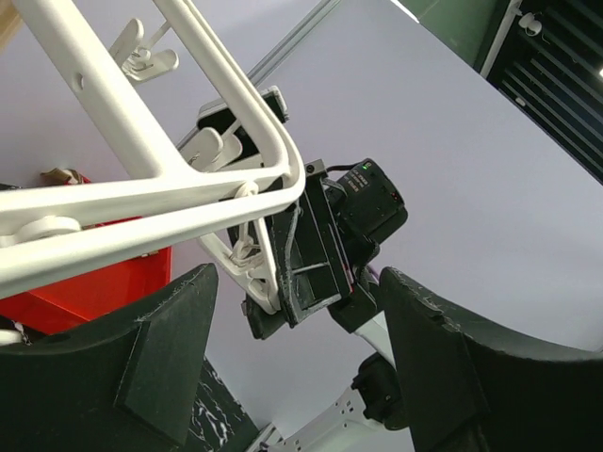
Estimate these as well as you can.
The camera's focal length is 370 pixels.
measured depth of the spot at (61, 377) (millimetres): 54
lens-to-spot at (370, 317) distance (millimetres): 364
closer: the spot at (554, 305) or the spot at (340, 77): spot at (554, 305)
the spot at (589, 62) farther than the spot at (72, 196) by (millimetres): 2026
the spot at (72, 196) to the spot at (554, 305) dist (millimetres): 937
spatial distance the spot at (370, 317) to the spot at (100, 79) (millimetres): 308
